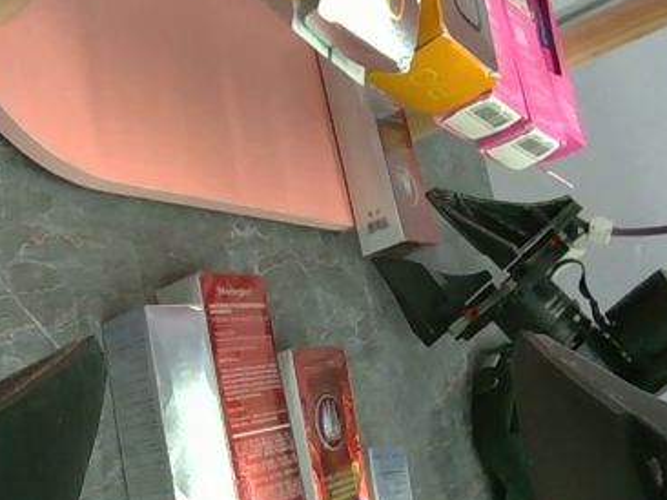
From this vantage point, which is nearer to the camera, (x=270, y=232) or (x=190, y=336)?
(x=190, y=336)

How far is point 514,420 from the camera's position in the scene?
0.654 m

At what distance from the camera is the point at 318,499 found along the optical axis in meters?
0.418

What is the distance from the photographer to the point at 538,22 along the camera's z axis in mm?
427

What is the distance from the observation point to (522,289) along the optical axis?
52.2cm

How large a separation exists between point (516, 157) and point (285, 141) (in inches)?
8.02

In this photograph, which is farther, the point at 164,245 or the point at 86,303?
the point at 164,245

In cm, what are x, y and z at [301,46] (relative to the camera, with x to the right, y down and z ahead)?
(-2.6, -16.4, 58.1)

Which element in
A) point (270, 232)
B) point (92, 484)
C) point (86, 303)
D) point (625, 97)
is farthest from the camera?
point (625, 97)

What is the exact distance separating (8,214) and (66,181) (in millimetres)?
43

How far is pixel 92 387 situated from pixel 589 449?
9.2 cm

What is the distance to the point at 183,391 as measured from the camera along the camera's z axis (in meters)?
0.360

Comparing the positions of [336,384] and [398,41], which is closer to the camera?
[398,41]

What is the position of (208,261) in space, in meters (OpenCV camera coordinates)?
(-0.082, 0.008, 0.466)

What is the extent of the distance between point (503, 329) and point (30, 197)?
0.357 m

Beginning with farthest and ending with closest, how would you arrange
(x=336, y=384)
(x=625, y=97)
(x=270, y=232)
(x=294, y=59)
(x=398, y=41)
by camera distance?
(x=625, y=97) > (x=294, y=59) > (x=270, y=232) > (x=336, y=384) > (x=398, y=41)

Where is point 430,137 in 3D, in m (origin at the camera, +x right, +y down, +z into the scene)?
(0.108, -0.125, 0.806)

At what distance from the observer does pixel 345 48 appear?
251mm

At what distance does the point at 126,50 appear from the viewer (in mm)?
421

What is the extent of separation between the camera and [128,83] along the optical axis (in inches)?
16.33

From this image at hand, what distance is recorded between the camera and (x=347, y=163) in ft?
1.863

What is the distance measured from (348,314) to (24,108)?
0.999 ft

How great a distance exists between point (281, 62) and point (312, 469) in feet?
0.998
